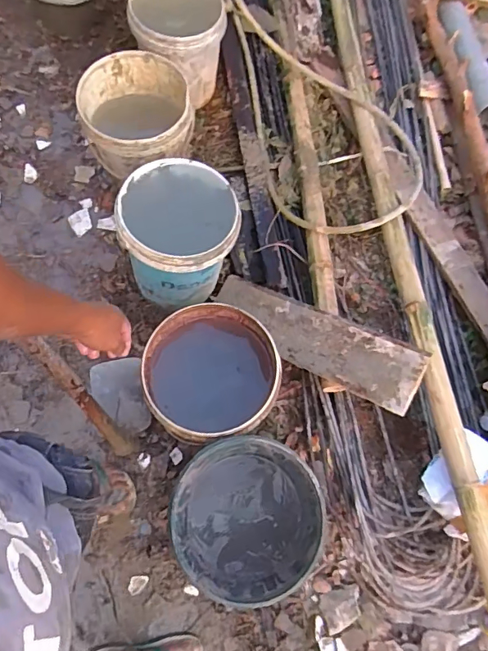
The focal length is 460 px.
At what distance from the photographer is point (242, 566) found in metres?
1.037

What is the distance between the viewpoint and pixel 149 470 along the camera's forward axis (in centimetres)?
126.4

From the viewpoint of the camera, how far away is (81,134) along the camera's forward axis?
5.340ft

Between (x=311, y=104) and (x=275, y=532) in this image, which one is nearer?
(x=275, y=532)

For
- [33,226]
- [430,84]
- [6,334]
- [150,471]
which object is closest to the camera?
[6,334]

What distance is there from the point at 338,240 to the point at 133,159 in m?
0.693

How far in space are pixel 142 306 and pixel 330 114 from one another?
3.206 ft

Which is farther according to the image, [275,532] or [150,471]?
[150,471]

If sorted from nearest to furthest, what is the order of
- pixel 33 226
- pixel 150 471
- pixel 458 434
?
pixel 458 434, pixel 150 471, pixel 33 226

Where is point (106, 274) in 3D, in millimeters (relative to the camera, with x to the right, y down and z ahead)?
(-427, -159, 1440)

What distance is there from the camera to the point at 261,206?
58.66 inches

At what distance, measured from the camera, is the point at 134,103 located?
1.458 metres

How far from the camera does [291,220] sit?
1.501m

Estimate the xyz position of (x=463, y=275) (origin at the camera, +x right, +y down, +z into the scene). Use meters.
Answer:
(0.668, -0.150, 1.406)

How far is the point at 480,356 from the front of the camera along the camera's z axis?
1.402 m

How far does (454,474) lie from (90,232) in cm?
125.5

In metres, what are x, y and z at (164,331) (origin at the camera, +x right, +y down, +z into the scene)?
(-0.182, 0.014, 1.069)

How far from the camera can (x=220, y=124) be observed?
1697 millimetres

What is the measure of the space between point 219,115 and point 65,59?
640 mm

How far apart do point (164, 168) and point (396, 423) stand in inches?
37.54

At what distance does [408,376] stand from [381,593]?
54.3 cm

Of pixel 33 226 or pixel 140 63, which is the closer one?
pixel 140 63

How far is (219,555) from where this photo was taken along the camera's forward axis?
1045 mm
